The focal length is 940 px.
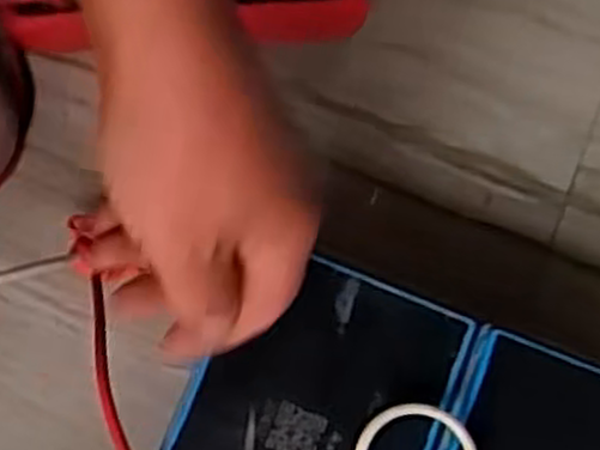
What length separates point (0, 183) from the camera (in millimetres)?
465

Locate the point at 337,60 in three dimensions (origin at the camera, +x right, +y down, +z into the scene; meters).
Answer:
(0.019, -0.088, 0.509)

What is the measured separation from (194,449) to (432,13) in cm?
28.4

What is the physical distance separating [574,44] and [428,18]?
79mm

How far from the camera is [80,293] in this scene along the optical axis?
46.4 centimetres

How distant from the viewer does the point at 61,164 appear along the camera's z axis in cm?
48.1

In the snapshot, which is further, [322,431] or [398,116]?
[398,116]

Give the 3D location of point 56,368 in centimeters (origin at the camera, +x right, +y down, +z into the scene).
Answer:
(-12.2, 7.2, 46.0)

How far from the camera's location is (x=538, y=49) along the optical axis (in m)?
0.528

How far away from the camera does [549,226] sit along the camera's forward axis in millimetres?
504

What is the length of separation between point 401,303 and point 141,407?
152mm

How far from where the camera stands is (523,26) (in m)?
0.530

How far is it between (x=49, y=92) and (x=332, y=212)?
6.40 inches

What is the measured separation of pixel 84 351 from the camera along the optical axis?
0.463m

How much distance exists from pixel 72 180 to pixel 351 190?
0.479ft

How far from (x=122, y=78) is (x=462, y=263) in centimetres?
27.1

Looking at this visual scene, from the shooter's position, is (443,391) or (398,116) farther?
(398,116)

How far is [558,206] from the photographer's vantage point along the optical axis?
507 millimetres

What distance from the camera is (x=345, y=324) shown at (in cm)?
37.9

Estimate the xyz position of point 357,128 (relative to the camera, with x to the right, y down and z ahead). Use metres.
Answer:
(0.029, -0.051, 0.502)
